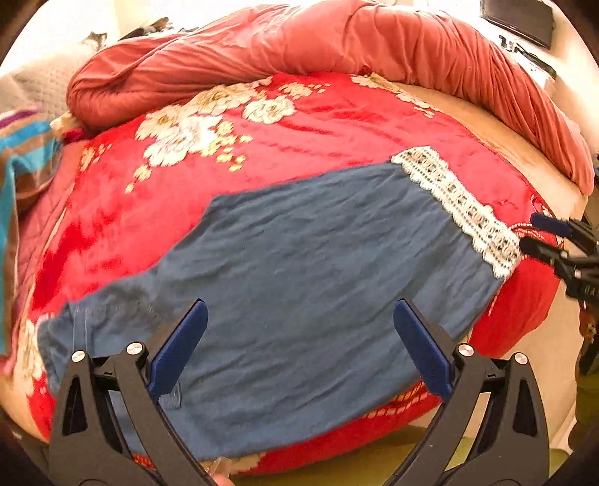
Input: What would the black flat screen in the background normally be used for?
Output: It would normally be used for watching shows or viewing a display.
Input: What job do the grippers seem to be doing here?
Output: They appear to be handling or folding a blue garment laid out on a bed.
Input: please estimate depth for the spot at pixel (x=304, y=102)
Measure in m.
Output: 0.415 m
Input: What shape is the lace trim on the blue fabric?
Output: It is a long, narrow strip running along one end of the fabric.
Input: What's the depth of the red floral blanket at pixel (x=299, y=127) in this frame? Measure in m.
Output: 0.356 m
